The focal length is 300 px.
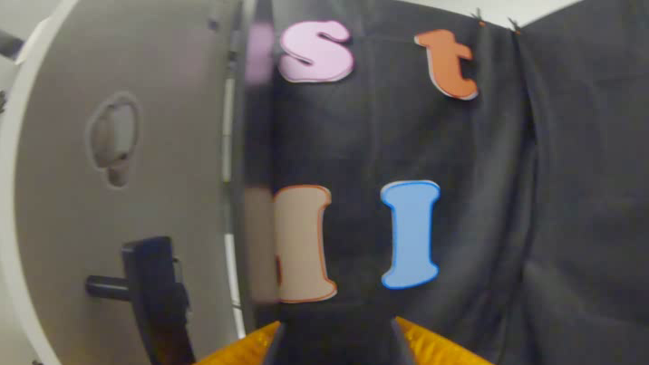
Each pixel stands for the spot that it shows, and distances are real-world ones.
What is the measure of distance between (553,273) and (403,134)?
2.162ft

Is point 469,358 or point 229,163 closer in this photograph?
point 469,358

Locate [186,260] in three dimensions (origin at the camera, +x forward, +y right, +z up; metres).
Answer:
(0.216, -0.117, -0.072)

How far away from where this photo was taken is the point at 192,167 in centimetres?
24.3

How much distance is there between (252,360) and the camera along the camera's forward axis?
0.096 m

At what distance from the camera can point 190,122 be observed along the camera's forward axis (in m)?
0.239

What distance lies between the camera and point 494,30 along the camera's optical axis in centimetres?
81.6

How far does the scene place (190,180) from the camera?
0.238 metres

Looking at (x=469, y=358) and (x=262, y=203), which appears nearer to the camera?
(x=469, y=358)

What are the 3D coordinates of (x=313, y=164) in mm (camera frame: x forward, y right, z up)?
(700, -27, 50)

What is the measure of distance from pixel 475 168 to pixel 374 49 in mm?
486

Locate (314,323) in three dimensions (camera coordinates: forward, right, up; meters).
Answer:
(0.677, -0.027, -0.419)

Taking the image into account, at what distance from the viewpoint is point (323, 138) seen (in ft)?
2.323

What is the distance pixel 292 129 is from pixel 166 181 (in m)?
0.523

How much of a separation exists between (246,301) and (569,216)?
2.810 feet

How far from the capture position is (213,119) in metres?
0.288

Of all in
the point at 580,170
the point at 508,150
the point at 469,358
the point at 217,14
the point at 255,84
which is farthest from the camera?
the point at 508,150

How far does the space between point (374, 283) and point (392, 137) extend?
437 mm

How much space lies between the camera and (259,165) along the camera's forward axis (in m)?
0.444

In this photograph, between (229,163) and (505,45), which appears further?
(505,45)

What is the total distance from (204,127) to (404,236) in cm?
59.8

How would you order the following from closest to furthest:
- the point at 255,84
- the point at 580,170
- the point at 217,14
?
the point at 217,14, the point at 255,84, the point at 580,170

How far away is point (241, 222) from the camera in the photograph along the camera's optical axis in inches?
12.01
